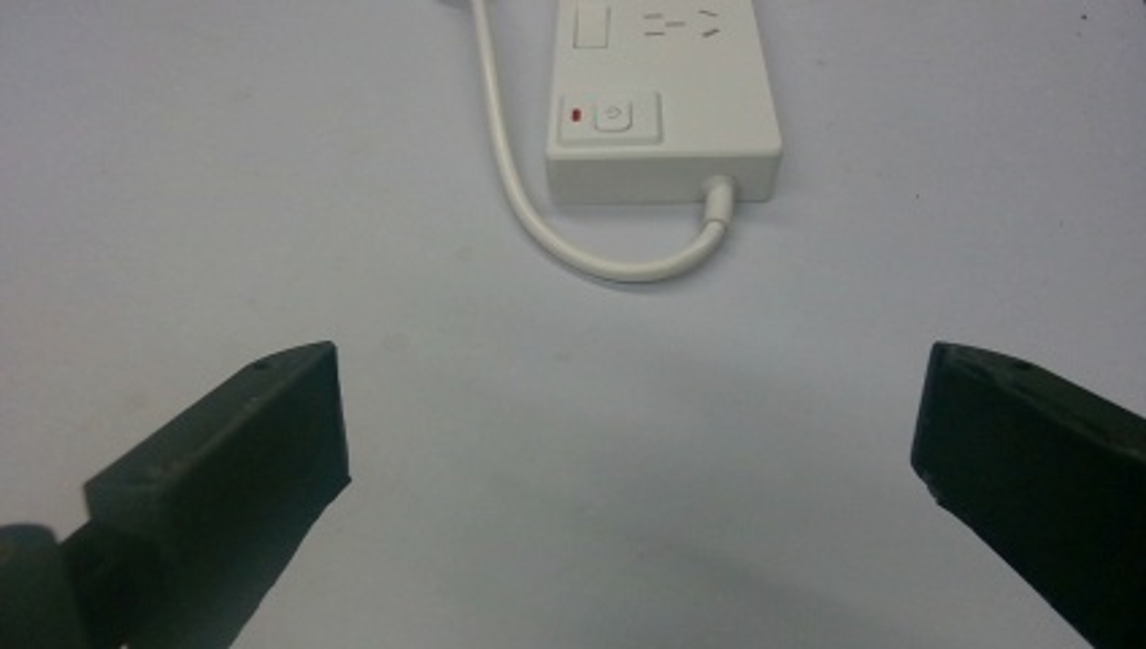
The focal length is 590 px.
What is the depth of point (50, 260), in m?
0.231
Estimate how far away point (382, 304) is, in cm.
21.1
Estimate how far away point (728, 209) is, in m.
0.210
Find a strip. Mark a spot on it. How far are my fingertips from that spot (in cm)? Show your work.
Where the fingertips would meet: pixel (618, 358), depth ~ 11.2 cm
Strip: pixel (663, 93), depth ~ 22.3 cm
Ahead = object depth - fingertip depth = 22.3 - 11.2 = 11.1 cm
Right of the fingertips ~ 2.6 cm
Down from the fingertips ~ -9.4 cm
Straight-line distance = sqrt(ahead**2 + right**2 + down**2) = sqrt(11.1**2 + 2.6**2 + (-9.4)**2) = 14.8 cm
